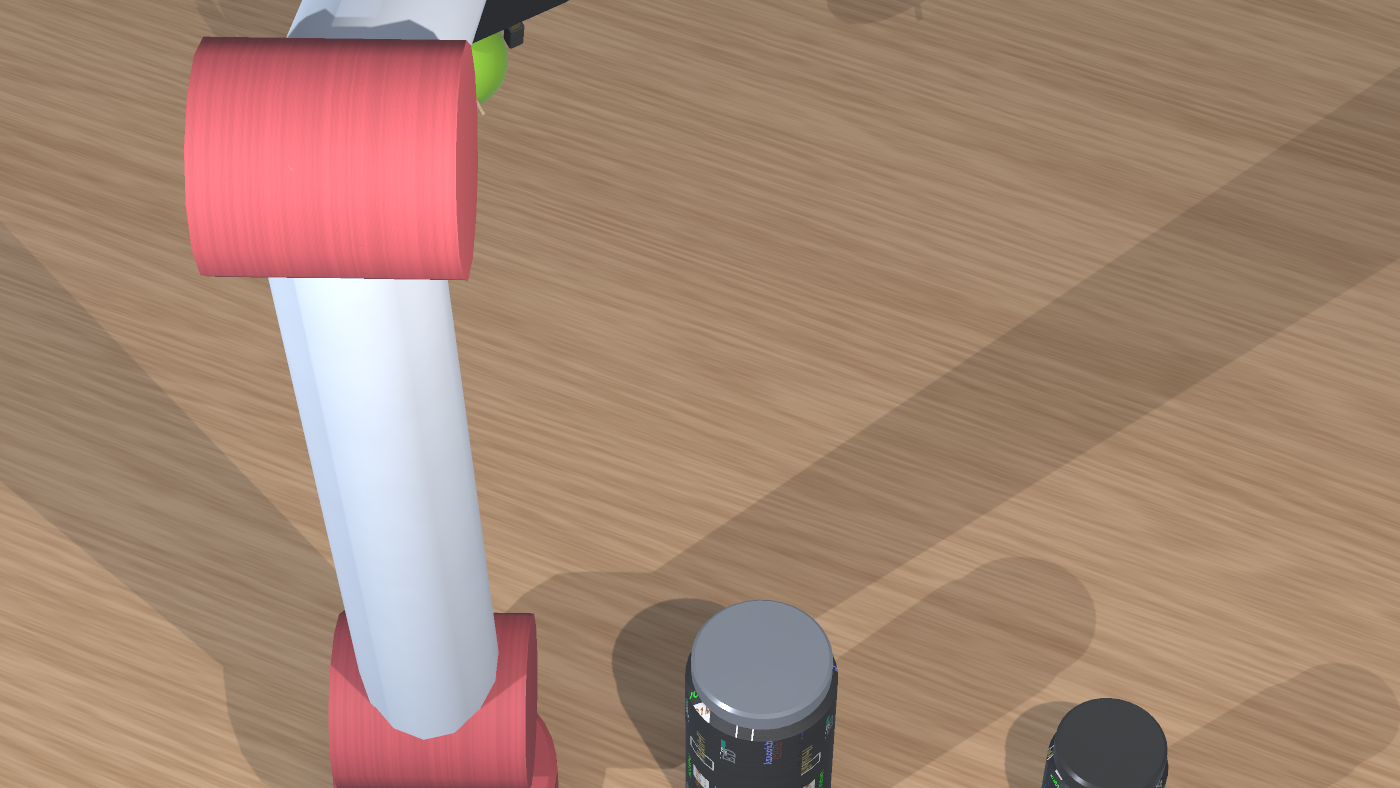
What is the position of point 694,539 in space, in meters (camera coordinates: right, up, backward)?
(-0.004, -0.093, -1.879)

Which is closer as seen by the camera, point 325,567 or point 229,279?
point 325,567

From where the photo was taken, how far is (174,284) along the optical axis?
6.599 feet

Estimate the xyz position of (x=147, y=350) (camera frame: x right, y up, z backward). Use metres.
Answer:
(-0.371, 0.029, -1.975)

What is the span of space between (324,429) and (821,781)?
0.473m

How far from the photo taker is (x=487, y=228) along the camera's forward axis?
2043 millimetres

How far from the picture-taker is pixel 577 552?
1873mm

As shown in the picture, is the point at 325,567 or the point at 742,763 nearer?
the point at 742,763

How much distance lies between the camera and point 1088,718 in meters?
1.645

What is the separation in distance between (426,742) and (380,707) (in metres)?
0.034

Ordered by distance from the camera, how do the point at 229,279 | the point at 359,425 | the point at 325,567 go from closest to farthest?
the point at 359,425 → the point at 325,567 → the point at 229,279

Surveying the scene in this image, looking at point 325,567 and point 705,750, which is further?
point 325,567

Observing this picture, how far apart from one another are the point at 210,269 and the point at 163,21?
100.0cm

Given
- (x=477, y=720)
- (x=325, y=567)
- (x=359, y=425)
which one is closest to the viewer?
(x=359, y=425)

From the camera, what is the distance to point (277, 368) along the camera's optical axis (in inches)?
77.39

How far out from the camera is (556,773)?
5.695 feet

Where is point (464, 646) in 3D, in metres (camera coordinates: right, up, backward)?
(-0.125, -0.134, -1.556)

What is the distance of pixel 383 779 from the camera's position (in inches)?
65.03

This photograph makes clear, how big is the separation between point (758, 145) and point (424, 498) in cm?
74.0

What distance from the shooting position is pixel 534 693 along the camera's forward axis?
170.1 centimetres

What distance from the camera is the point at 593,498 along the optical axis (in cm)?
189.9

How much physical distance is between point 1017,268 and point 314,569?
527mm

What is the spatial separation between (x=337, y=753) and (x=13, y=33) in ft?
2.509
